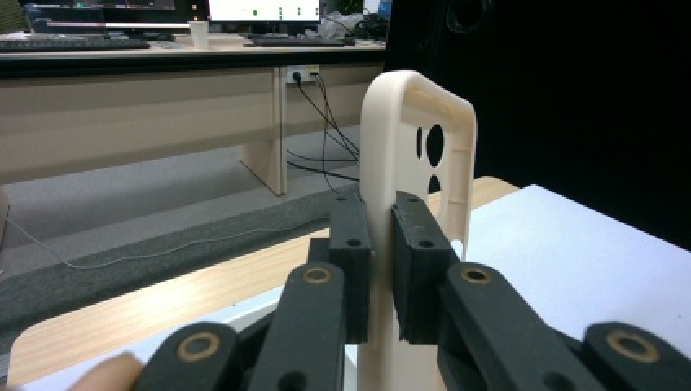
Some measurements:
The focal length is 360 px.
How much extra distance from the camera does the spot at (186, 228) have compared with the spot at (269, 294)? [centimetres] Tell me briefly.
114.4 centimeters farther.
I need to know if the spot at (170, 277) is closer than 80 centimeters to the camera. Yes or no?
no
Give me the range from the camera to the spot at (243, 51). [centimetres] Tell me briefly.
Maybe 124.1 centimeters.
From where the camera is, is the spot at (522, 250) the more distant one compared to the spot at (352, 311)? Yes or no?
yes
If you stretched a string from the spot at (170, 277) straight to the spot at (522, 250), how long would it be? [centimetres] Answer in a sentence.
It's about 121.4 centimeters.
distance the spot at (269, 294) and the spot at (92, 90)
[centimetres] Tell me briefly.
About 116.9 centimeters apart.
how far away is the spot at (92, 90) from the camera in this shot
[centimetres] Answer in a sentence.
It's about 116.4 centimeters away.
